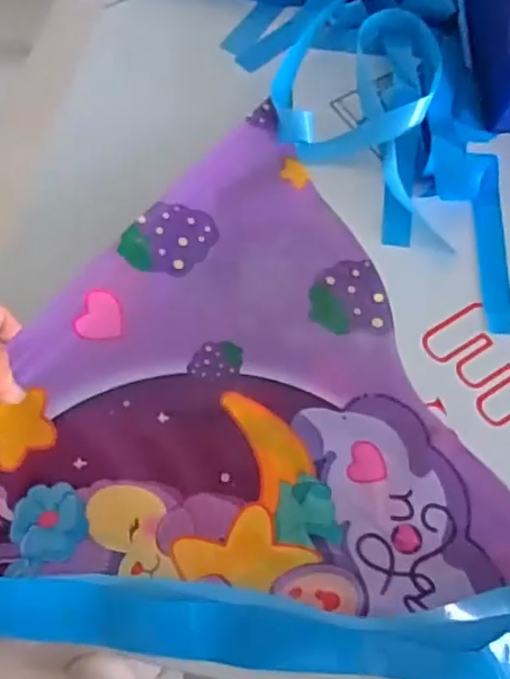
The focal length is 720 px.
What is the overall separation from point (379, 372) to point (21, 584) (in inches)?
11.65

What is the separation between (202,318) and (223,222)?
0.300 feet

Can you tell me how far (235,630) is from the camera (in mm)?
453

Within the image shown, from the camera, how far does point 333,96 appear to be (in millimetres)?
670

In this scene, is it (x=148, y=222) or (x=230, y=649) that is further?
(x=148, y=222)

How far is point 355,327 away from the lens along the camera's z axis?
56.9cm

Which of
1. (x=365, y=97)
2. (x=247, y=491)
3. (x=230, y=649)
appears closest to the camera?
(x=230, y=649)

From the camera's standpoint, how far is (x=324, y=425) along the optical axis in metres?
0.532

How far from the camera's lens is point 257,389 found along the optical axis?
54.3cm

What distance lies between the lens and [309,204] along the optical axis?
0.622m

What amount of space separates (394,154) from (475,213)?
8.6cm

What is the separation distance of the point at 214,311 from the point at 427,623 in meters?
0.274

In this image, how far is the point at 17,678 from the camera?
0.441 meters

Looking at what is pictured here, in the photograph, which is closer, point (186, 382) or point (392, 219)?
point (186, 382)

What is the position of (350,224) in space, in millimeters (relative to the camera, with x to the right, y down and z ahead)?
(82, -98, 617)

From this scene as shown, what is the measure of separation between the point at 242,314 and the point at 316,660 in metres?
0.259

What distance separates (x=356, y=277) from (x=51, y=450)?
276mm

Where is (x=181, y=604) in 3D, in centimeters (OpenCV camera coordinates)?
(-4.7, 17.1, 45.8)

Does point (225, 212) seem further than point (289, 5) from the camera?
No

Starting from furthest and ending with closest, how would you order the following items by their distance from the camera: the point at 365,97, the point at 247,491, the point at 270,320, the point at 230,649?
1. the point at 365,97
2. the point at 270,320
3. the point at 247,491
4. the point at 230,649

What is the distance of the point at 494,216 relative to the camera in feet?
2.030

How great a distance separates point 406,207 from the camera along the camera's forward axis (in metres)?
0.620

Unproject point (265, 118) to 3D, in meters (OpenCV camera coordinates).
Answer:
(0.009, -0.197, 0.648)
